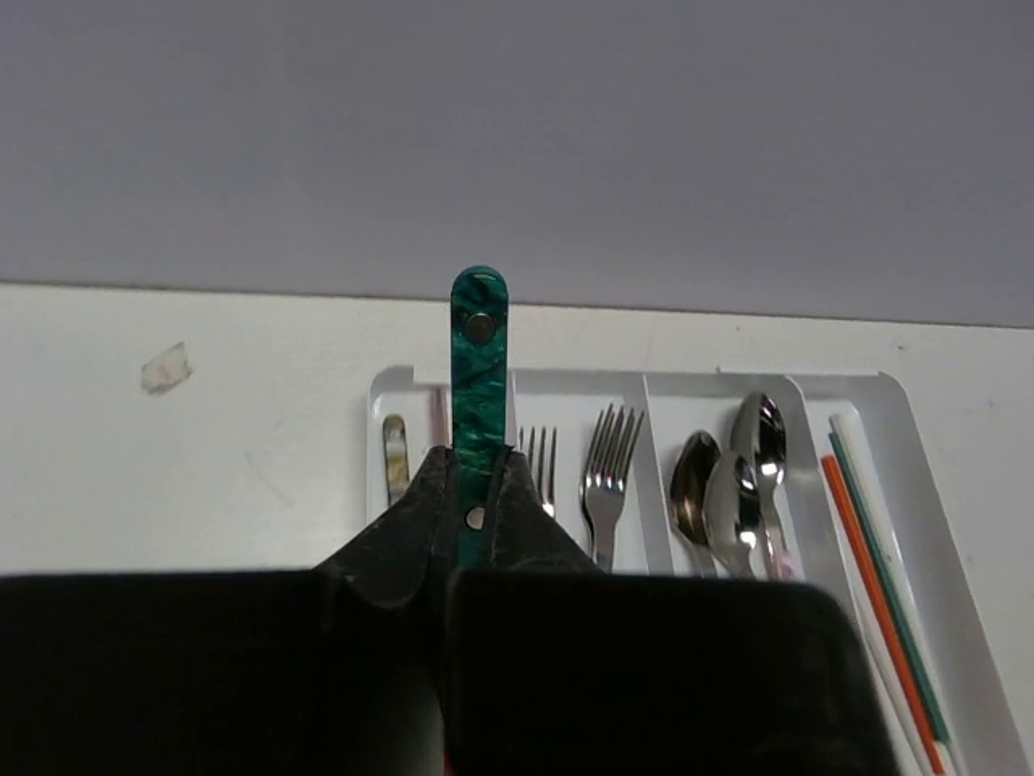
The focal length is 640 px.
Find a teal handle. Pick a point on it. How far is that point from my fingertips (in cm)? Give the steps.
Where the fingertips would meet: at (482, 465), depth ≈ 14.9 cm
Teal handle: at (480, 380), depth ≈ 14.0 cm
Forward = object depth − fingertip depth = 14.0 − 14.9 = -0.9 cm
Right of the fingertips ≈ 0.0 cm
Down from the fingertips ≈ -2.0 cm
Total distance = √(forward² + right² + down²) = √((-0.9)² + 0.0² + (-2.0)²) = 2.2 cm
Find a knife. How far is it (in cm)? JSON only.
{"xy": [396, 455], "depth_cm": 35.4}
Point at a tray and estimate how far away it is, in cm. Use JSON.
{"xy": [900, 424], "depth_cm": 41.0}
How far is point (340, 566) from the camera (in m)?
0.080
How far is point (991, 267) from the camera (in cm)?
42.3
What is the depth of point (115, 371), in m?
0.343
